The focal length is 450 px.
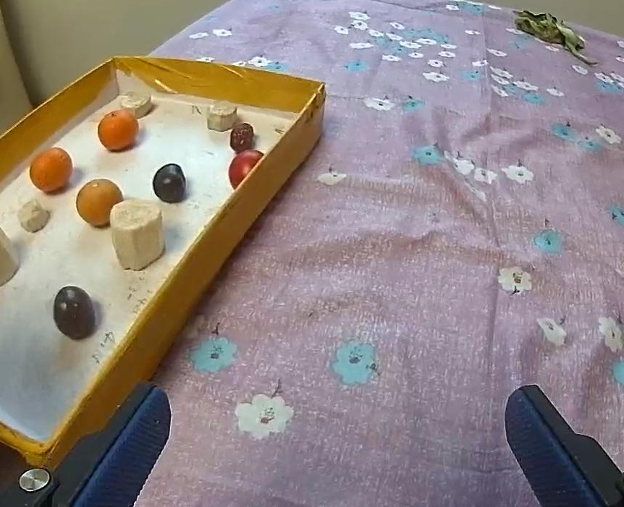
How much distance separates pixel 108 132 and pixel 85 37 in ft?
5.347

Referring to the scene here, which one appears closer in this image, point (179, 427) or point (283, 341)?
point (179, 427)

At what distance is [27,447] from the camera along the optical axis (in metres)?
0.137

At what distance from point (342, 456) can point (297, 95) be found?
0.893ft

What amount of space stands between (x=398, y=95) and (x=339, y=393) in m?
0.293

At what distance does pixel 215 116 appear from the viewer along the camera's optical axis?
34.4cm

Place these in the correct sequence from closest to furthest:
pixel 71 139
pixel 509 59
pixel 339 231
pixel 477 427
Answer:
pixel 477 427 → pixel 339 231 → pixel 71 139 → pixel 509 59

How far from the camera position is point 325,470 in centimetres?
17.3

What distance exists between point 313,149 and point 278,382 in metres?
0.193

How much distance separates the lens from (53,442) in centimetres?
14.1

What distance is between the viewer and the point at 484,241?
25.8 cm

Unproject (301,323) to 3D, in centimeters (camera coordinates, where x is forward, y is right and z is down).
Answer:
(22.7, -0.5, 3.6)

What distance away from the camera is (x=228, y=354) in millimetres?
216

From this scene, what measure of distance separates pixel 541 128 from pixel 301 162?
0.220 m

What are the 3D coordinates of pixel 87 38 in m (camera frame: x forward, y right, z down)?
(1.515, -0.932, -0.886)

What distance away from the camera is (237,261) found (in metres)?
0.257

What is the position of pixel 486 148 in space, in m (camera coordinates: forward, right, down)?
(0.325, 0.136, -0.083)

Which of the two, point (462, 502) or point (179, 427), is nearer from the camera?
point (462, 502)

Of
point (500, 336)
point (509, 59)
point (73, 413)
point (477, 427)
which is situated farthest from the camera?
point (509, 59)

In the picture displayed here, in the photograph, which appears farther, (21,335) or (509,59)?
(509,59)

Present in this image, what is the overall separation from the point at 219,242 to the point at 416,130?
0.648 ft

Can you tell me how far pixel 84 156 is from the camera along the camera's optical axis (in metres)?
0.335

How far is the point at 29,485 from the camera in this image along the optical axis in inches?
2.55
